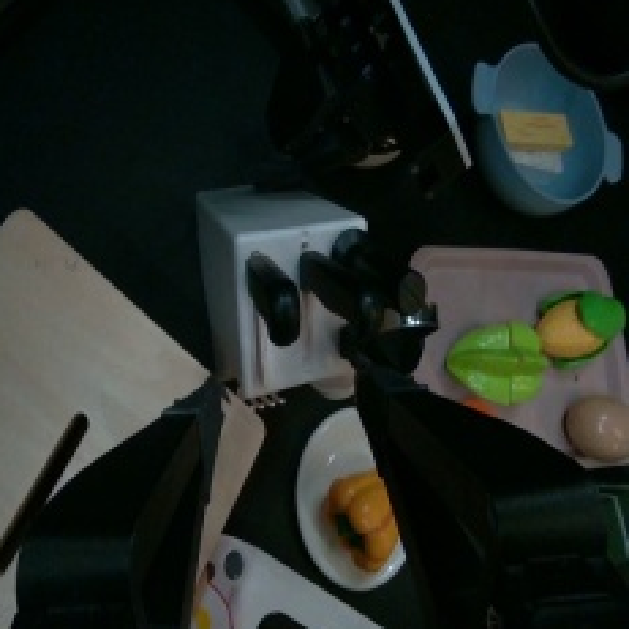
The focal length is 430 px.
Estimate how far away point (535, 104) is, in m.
0.391
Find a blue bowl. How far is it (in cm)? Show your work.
Position in the image: (524, 80)
Edges: (479, 160), (594, 98)
Span in pixels = sqrt((594 - 479)^2 + (160 - 98)^2) = 131 px
Physical span ≈ 11.5 cm
Depth = focal length * physical span / span in pixels = 430 * 11.5 / 131 = 37.7 cm
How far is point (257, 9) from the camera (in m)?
0.379
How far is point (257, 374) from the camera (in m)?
0.214
